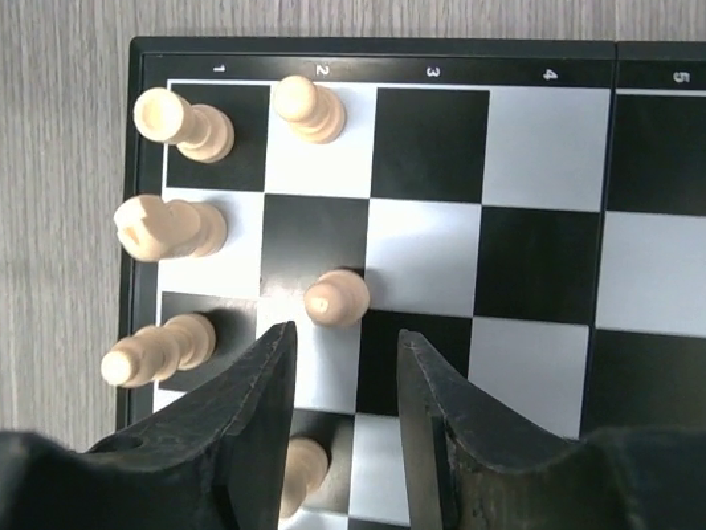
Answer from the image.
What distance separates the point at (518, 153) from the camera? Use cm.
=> The point at (518, 153) has a depth from the camera of 15.8 centimetres.
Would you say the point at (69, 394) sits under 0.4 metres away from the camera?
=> yep
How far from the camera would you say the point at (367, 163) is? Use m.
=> Seen from the camera, the point at (367, 163) lies at a depth of 0.165 metres.
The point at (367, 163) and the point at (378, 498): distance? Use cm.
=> A straight line from the point at (367, 163) to the point at (378, 498) would be 9.9 centimetres long.
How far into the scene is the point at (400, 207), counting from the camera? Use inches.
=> The z-distance from the camera to the point at (400, 207) is 6.5 inches.
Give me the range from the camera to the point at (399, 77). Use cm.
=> The point at (399, 77) has a depth from the camera of 16.3 centimetres.
